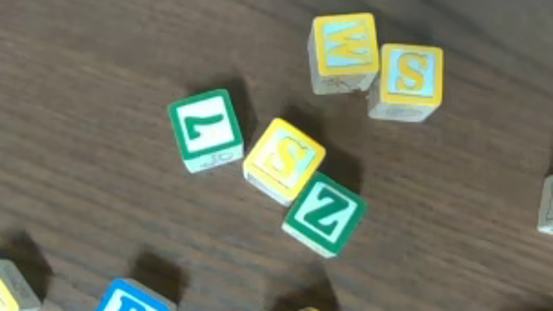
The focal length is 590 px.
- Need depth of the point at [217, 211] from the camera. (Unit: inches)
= 12.1
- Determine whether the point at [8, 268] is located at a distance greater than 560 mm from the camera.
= Nope.
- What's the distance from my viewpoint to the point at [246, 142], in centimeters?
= 31.6
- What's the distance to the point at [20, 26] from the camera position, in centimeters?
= 32.5
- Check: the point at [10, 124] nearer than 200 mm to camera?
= Nope.
